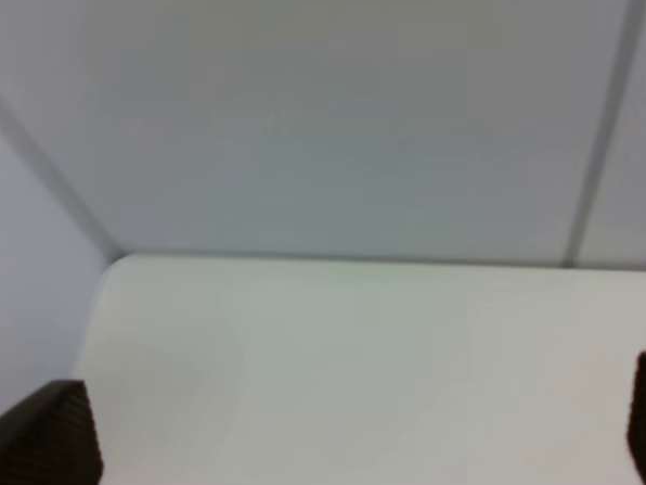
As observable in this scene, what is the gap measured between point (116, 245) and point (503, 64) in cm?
36.6

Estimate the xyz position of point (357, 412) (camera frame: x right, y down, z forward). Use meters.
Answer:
(0.024, 0.120, 0.469)

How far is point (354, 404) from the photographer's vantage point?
18.62 inches

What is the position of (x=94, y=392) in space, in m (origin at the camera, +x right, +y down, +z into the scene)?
(-0.170, 0.111, 0.497)

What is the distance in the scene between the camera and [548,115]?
37.6cm

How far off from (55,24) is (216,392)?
10.63 inches

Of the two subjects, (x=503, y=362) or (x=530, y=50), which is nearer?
(x=530, y=50)

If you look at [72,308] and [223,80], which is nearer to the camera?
[223,80]

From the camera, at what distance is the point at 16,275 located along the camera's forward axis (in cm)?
47.6

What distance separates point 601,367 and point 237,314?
0.27 meters

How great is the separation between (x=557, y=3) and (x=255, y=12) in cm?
14.7

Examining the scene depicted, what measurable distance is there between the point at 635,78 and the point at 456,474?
0.27 meters

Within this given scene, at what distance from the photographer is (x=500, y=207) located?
461 mm

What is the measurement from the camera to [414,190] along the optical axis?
45.4 cm

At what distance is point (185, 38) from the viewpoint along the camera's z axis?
1.167 feet

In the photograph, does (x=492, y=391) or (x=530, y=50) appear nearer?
(x=530, y=50)

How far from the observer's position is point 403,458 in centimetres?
44.6

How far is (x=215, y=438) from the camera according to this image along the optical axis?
0.47 metres

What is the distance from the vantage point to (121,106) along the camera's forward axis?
41.2 cm

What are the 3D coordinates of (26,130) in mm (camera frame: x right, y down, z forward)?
(-198, -75, 445)

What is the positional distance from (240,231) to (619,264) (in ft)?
0.97
